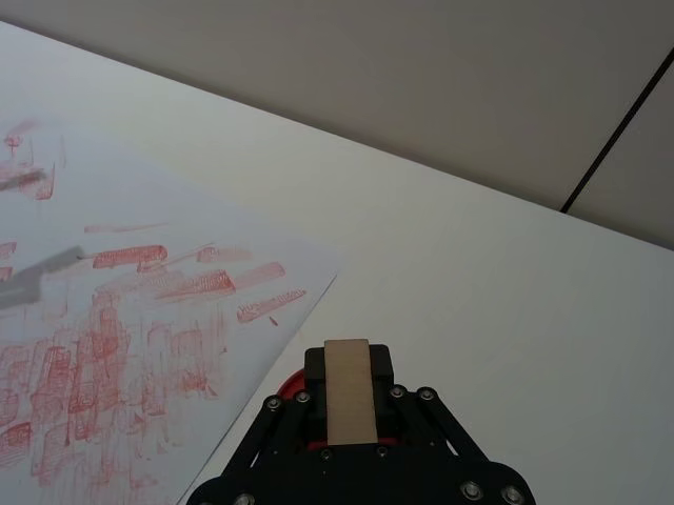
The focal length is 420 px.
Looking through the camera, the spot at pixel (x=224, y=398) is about 0.217 metres away.
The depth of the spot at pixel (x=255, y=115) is 0.357 metres.
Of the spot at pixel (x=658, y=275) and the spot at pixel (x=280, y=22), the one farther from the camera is the spot at pixel (x=280, y=22).
